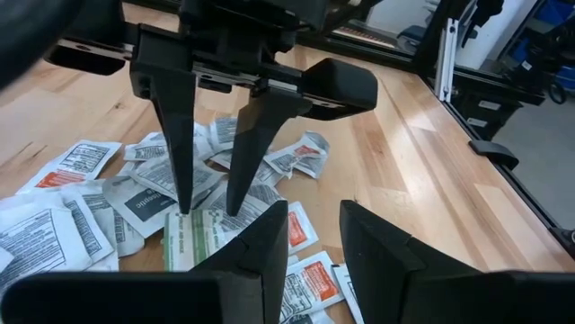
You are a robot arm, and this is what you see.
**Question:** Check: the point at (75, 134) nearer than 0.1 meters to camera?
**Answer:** No

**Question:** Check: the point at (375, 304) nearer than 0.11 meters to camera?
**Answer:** Yes

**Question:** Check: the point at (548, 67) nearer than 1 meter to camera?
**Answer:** Yes

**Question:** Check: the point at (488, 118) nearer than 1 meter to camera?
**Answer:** Yes

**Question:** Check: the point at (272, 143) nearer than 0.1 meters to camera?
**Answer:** No

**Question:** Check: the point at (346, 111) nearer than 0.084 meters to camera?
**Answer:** No

